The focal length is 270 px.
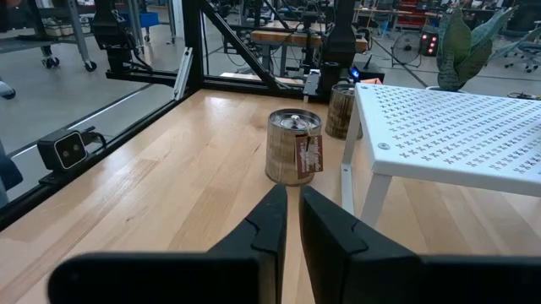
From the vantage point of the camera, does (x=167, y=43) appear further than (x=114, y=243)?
Yes

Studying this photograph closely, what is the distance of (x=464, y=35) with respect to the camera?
51.1cm

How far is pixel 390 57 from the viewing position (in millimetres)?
3864

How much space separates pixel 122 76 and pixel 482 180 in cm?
86.7

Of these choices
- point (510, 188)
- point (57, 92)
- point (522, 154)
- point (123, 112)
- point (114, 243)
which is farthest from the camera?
point (57, 92)

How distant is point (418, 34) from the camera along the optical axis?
396.5 centimetres

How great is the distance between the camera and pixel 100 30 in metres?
0.726

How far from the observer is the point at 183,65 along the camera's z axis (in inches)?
27.54

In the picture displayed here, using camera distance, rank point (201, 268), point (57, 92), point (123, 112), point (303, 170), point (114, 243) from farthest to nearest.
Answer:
point (57, 92)
point (123, 112)
point (303, 170)
point (114, 243)
point (201, 268)

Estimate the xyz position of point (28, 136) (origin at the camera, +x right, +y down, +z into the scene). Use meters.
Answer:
(-1.779, -0.107, 2.008)

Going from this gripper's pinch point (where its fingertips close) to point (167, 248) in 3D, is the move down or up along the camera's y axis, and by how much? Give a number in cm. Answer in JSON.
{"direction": "down", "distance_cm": 8.6}

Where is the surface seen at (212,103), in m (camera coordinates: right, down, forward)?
(-0.138, -0.116, 0.669)

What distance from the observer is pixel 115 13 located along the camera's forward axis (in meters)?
0.716

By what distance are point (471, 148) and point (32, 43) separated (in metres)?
4.218

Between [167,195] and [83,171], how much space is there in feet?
0.487

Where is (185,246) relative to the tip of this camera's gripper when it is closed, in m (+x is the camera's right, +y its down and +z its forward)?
(-0.101, 0.084, 0.187)

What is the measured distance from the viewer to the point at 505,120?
291 millimetres

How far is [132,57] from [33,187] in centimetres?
54.7

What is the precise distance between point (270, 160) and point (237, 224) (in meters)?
0.110

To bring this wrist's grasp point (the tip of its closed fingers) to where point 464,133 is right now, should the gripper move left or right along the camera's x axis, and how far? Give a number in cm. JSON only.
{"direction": "right", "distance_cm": 17.4}

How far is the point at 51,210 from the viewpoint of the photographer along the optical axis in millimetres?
333

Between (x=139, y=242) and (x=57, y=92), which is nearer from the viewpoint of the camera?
(x=139, y=242)

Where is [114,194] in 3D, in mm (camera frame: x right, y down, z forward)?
(-205, 58, 362)

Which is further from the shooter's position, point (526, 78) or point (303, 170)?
point (526, 78)

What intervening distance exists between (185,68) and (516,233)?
2.312ft

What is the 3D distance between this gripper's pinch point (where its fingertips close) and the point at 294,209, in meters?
0.253

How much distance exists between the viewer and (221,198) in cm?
36.7
